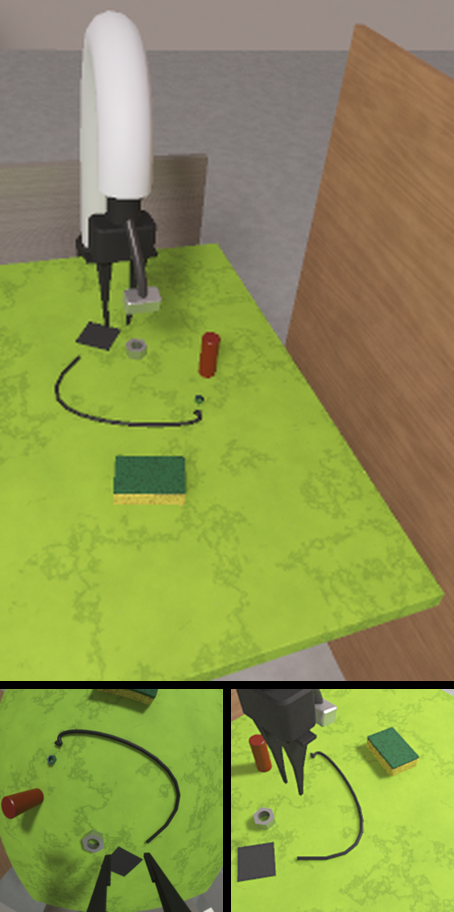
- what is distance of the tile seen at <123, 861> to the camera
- In this image, the depth of the tile seen at <123, 861> is roughly 20.5 cm.
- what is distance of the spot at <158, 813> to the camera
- In this image, the depth of the spot at <158, 813> is roughly 18.7 cm.
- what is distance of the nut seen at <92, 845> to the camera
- In this image, the depth of the nut seen at <92, 845> is roughly 19.1 cm.
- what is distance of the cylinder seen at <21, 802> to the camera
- In this image, the depth of the cylinder seen at <21, 802> is roughly 12.1 cm.
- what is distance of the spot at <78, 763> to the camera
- In this image, the depth of the spot at <78, 763> is roughly 16.9 cm.
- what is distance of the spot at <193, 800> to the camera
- In this image, the depth of the spot at <193, 800> is roughly 18.2 cm.
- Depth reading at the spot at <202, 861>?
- The spot at <202, 861> sits 21.9 cm from the camera.
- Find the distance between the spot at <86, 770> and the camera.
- In camera coordinates, the spot at <86, 770> has a depth of 17.1 cm.
